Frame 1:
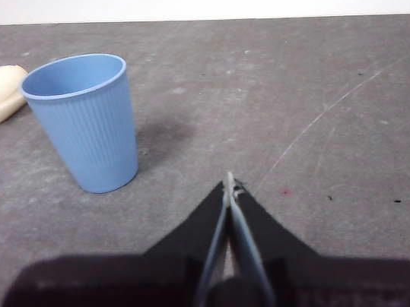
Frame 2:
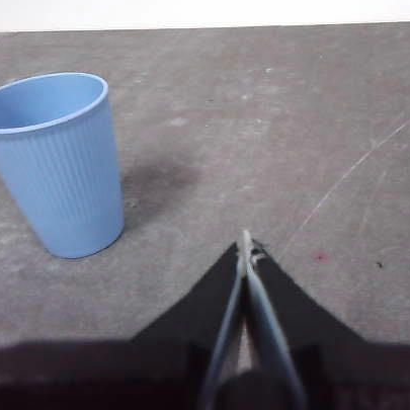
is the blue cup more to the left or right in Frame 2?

Left

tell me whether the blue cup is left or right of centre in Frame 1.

Left

